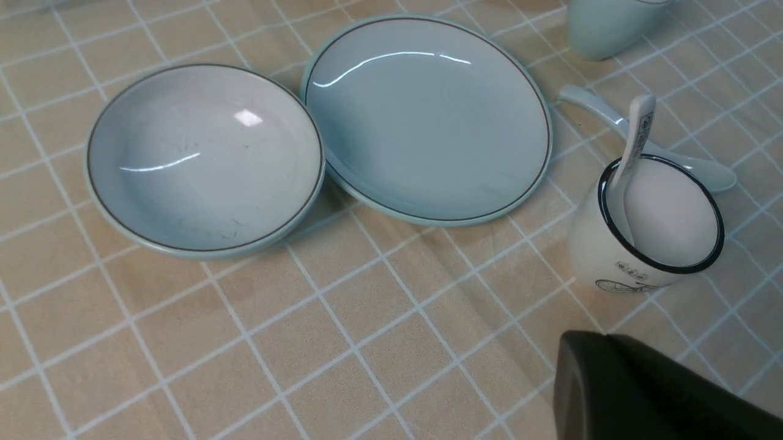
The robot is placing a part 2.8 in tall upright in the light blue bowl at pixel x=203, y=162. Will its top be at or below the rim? no
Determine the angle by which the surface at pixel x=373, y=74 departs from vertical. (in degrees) 84 deg
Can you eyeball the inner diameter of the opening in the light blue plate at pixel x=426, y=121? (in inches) 6.5 in
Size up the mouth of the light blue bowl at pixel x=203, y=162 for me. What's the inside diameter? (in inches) 4.8 in
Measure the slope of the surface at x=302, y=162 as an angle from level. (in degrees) 56 deg
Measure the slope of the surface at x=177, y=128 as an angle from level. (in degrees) 8 deg
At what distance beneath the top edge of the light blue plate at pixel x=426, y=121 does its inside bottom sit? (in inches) 0.5 in
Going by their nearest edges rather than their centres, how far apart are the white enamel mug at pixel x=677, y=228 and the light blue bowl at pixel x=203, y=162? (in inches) 5.9 in
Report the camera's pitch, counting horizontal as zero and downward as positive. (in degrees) 60 deg
